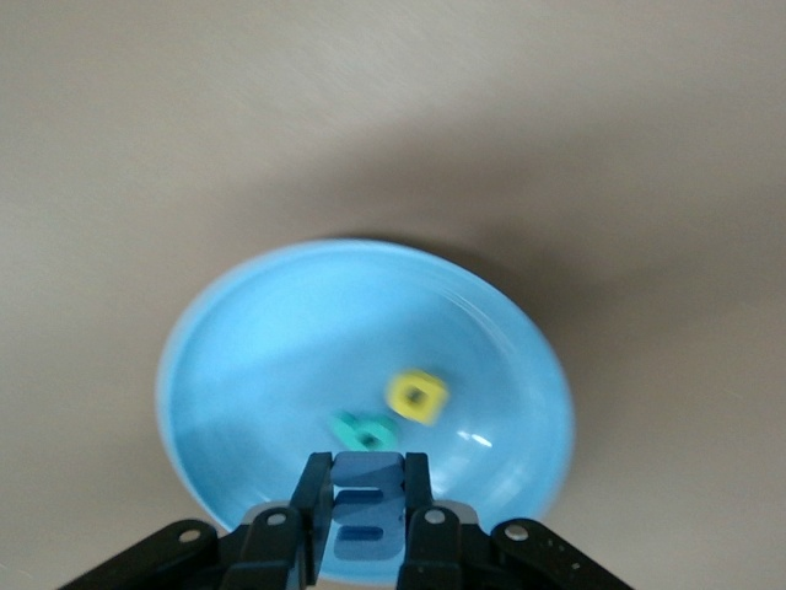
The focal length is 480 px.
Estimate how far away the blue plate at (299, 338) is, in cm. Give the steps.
Actual span ≈ 18.8 cm
Edges: (157, 384), (566, 386)
Span in pixels = sqrt((566 - 157)^2 + (386 - 384)^2) = 409 px
Depth = focal length * actual span / span in pixels = 480 * 18.8 / 409 = 22.1 cm
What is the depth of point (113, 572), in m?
0.096
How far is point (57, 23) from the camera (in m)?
0.191
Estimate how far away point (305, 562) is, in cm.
12.3
